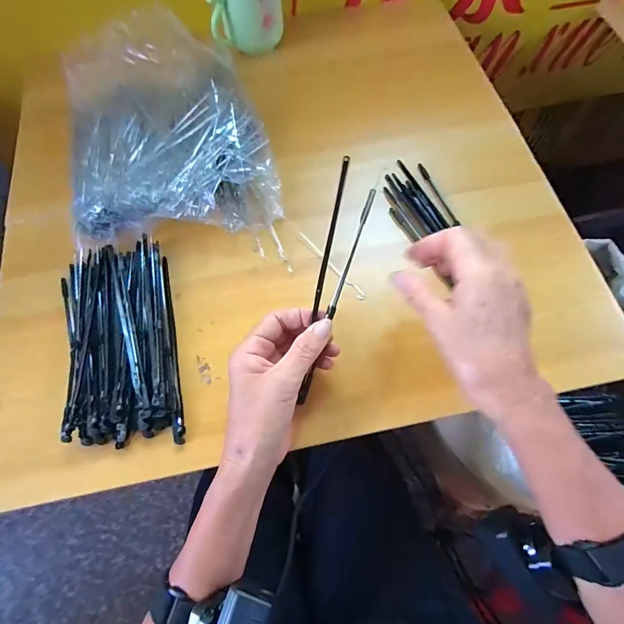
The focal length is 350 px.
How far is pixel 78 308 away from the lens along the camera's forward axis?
0.339 m

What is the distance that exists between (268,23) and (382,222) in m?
0.312

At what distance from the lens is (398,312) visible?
0.337 metres

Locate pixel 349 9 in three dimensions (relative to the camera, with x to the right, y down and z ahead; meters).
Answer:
(0.052, -0.425, 0.545)

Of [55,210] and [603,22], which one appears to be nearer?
[55,210]

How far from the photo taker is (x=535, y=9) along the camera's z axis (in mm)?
607

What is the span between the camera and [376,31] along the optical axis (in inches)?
20.76

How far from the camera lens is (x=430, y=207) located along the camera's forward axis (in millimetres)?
388

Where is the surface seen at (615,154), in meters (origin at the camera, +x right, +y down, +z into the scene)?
(0.815, -0.416, 0.994)

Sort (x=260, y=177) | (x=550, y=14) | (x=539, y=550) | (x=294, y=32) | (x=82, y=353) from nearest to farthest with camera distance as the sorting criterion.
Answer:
(x=539, y=550) → (x=82, y=353) → (x=260, y=177) → (x=294, y=32) → (x=550, y=14)

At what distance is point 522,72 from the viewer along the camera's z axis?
2.295 ft

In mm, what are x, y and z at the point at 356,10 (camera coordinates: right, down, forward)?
(62, -423, 544)

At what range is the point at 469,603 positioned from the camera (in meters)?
0.315

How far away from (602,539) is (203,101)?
0.520m

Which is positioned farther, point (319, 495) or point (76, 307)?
point (319, 495)

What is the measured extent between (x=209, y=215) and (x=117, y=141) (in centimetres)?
13.5

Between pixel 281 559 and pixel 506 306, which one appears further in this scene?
pixel 281 559

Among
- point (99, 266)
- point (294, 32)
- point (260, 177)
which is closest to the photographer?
point (99, 266)

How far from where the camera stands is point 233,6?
46.1 cm

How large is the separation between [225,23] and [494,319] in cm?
50.0

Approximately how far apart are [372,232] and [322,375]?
163 mm

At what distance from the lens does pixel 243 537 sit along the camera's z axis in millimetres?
238

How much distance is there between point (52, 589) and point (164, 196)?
2.715 feet
